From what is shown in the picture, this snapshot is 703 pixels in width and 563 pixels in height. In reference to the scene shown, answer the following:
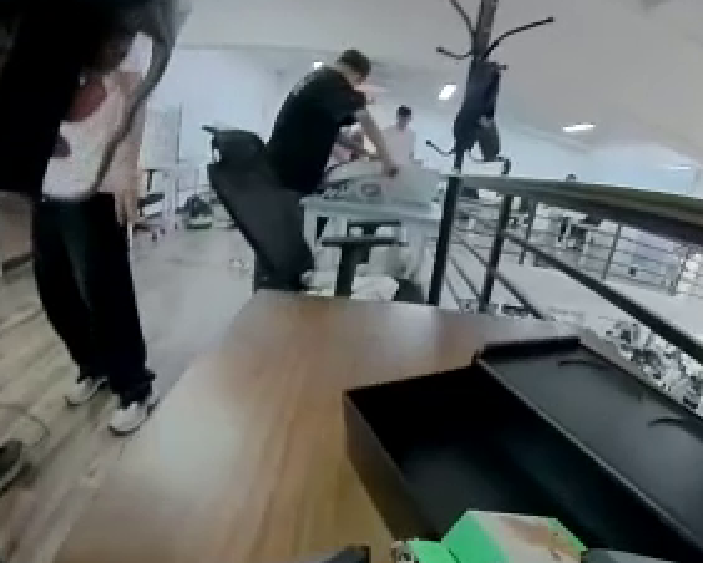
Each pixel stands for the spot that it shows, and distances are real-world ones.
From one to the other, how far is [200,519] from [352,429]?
0.118m

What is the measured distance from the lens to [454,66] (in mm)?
4293

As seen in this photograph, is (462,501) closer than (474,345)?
Yes

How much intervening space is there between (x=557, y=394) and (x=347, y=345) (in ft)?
0.894

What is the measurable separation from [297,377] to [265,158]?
1491mm

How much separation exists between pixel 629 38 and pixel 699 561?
16.891ft

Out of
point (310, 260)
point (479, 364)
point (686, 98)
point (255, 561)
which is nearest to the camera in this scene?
point (255, 561)

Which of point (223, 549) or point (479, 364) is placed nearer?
point (223, 549)

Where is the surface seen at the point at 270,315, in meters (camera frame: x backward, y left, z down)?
(-0.556, 0.115, 0.045)

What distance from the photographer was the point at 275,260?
1.406 m

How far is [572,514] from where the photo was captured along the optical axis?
0.189 metres

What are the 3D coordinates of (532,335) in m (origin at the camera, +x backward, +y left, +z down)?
(-0.548, -0.283, 0.078)

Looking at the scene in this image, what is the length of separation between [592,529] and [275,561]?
0.203 meters

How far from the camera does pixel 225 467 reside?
0.266 meters

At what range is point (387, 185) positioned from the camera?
90.77 inches

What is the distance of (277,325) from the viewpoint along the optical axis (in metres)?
0.524

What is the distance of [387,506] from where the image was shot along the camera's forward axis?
206 millimetres

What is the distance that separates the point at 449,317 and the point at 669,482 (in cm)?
44.5

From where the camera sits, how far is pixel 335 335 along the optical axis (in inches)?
19.72

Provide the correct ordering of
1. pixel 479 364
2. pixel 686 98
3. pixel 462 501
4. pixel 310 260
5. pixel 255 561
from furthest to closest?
pixel 686 98, pixel 310 260, pixel 479 364, pixel 462 501, pixel 255 561

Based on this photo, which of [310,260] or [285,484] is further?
[310,260]

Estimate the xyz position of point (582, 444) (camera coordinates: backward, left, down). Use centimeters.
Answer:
(-19.5, -14.6, 10.3)

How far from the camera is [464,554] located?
5.08 inches
